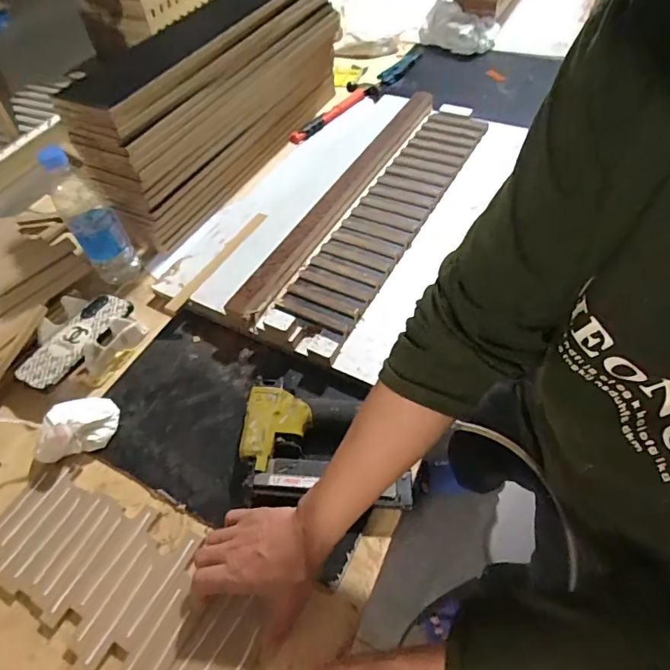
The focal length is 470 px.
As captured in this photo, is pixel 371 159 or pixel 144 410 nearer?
pixel 144 410

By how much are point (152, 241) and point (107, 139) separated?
0.180m

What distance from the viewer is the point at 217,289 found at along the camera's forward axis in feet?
2.234

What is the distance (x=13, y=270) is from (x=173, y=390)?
29.6cm

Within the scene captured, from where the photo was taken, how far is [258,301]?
25.19 inches

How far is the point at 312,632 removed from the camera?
0.443 metres

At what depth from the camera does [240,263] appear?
2.394 ft

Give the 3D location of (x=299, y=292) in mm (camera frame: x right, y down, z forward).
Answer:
(-49, -58, 651)

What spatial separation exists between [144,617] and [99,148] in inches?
23.03

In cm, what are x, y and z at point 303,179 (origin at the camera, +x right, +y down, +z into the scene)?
(-5.8, -28.4, 85.8)

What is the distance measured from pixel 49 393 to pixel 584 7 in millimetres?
1635

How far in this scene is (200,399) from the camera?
23.75 inches

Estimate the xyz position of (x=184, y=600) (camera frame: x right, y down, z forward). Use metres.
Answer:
(-0.147, 0.259, 0.460)

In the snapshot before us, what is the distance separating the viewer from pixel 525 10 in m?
1.222

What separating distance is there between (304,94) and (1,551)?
0.910m

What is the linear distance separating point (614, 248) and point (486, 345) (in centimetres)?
9.9

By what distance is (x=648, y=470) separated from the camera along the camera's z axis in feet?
0.923

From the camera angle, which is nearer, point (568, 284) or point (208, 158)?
point (568, 284)

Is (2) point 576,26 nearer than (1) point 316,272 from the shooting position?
No

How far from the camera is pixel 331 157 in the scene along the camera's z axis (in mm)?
924

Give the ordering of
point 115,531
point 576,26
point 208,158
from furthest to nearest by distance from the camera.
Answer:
point 576,26 → point 208,158 → point 115,531

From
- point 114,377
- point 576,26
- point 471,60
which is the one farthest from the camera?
point 576,26

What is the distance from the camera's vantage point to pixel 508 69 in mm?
1069
